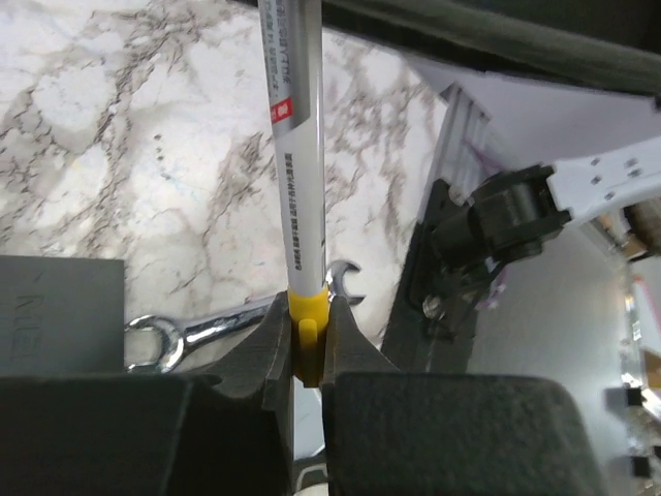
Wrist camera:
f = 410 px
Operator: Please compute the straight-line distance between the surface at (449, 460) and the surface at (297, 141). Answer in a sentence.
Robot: I get 0.062 metres.
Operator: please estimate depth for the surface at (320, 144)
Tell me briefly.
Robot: Maybe 0.081 metres.
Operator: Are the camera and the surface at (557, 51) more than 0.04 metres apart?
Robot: Yes.
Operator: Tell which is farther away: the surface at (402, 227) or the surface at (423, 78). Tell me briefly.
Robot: the surface at (423, 78)
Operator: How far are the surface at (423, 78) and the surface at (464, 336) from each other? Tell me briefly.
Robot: About 0.422 metres.
